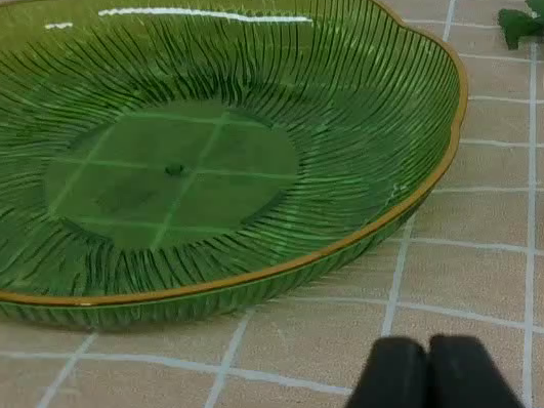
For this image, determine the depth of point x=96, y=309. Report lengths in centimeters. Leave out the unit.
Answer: 29.7
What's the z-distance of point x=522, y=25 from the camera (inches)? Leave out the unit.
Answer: 18.9
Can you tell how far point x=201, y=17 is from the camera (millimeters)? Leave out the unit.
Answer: 460
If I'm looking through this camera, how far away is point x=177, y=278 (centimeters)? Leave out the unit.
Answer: 34.7
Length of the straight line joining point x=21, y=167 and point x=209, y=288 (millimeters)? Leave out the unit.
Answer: 148
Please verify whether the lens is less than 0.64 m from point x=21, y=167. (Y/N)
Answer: Y
